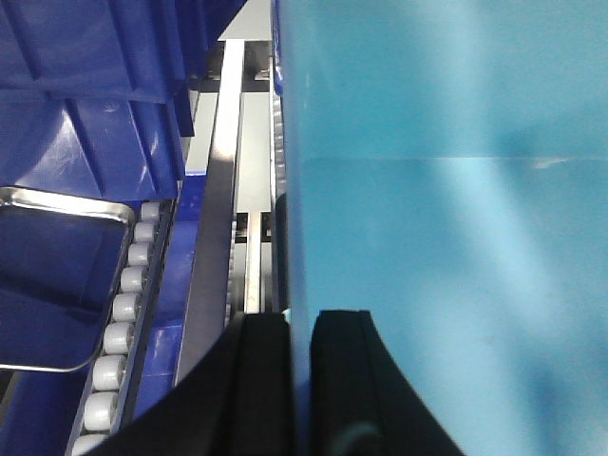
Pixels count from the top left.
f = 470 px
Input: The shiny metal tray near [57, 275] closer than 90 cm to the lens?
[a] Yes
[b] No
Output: [a] Yes
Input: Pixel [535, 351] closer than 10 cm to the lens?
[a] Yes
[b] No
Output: [b] No
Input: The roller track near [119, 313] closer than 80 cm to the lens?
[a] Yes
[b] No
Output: [a] Yes
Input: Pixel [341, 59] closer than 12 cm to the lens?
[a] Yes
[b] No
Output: [b] No
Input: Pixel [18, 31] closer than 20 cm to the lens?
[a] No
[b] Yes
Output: [a] No
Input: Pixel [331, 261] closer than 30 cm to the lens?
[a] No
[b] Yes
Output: [b] Yes
